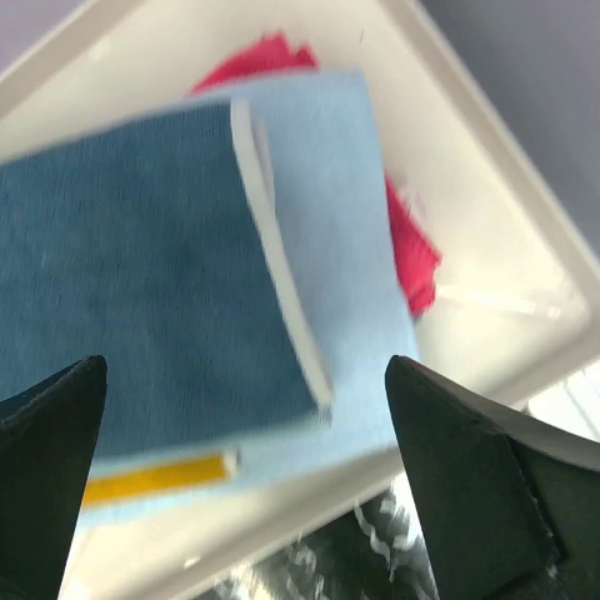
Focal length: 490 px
**How far is the dusty blue towel at pixel (109,244) displaced sideways from the gripper fingers?**
left by 5.0 cm

**Estimate the distance between the fingertips and the cream rectangular tray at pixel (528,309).**
approx. 16.3 cm

**Looking at this photo, what's the depth of the dusty blue towel at pixel (109,244)?**
approx. 17.8 cm

**Determine how far the end effector tips are from the red towel at pixel (416,256).**
approx. 10.2 cm

